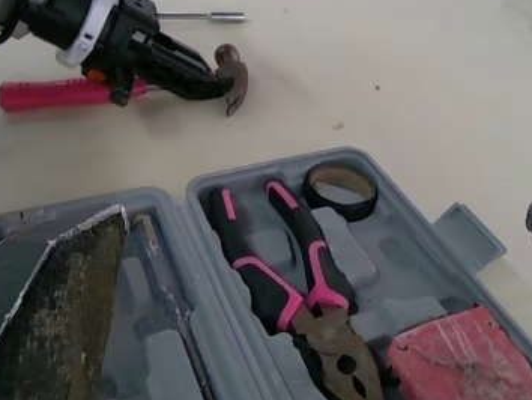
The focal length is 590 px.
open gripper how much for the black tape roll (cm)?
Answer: Approx. 4.1 centimeters.
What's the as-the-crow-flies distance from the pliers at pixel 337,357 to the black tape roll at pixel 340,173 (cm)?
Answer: Approx. 12.8 centimeters.
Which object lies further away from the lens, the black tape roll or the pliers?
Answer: The black tape roll.
